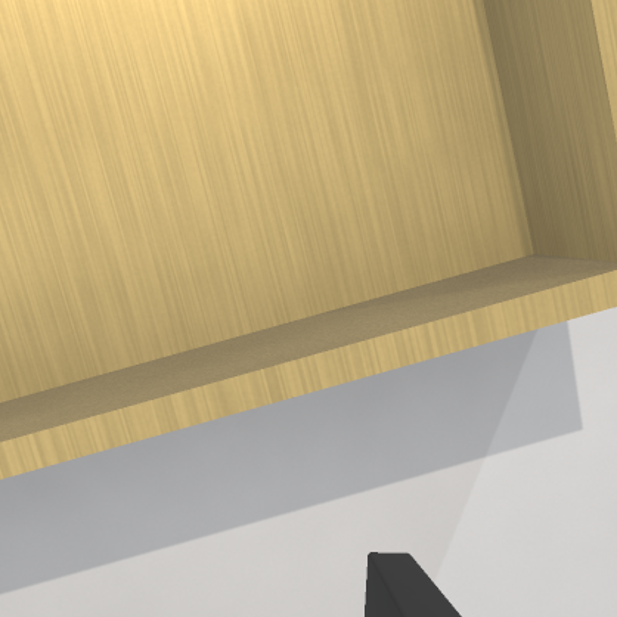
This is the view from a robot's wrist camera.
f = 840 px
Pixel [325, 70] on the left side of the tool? no
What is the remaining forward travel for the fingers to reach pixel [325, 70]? Approx. 9.2 centimetres.
